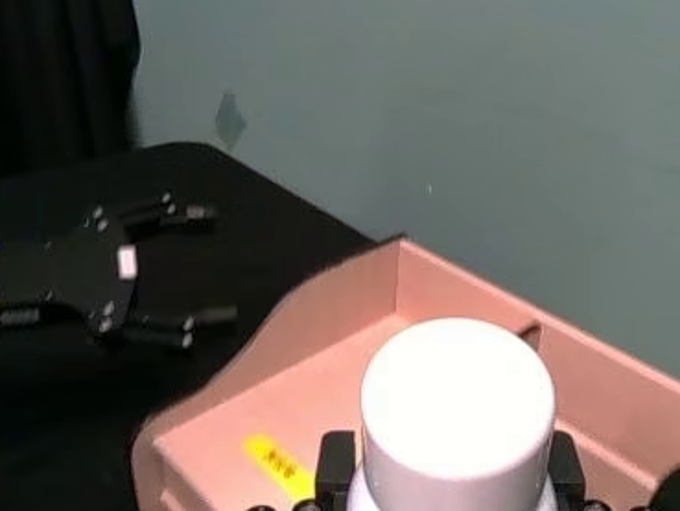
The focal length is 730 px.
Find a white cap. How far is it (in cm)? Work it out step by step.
Position in the image: (457, 393)
Edges: (363, 433), (551, 433)
Span in the image = 551 - 363 = 188 px
Physical span: about 3.1 cm
Distance from the camera = focal length * physical span / span in the image = 730 * 3.1 / 188 = 12.0 cm
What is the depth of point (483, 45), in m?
0.568
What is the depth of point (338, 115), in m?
0.729
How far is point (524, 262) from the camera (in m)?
0.606
